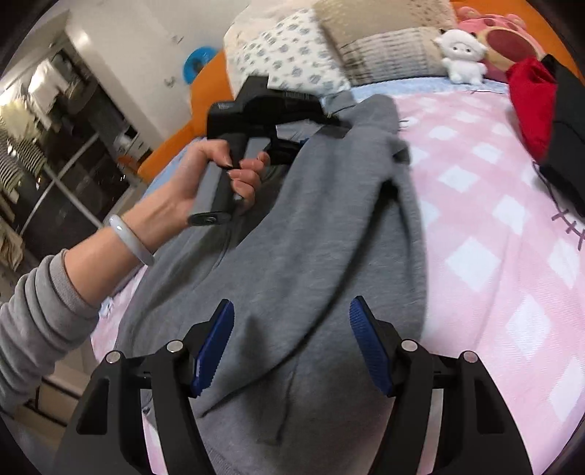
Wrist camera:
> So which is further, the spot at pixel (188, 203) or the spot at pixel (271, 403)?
the spot at pixel (188, 203)
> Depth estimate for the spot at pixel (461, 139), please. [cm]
approximately 20.0 centimeters
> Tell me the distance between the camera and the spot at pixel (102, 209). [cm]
approximately 200.4 centimeters
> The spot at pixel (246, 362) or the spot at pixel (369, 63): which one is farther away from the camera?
the spot at pixel (369, 63)
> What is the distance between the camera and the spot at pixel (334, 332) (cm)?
approximately 14.8 centimeters
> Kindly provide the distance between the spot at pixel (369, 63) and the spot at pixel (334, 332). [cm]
approximately 70.3 centimeters
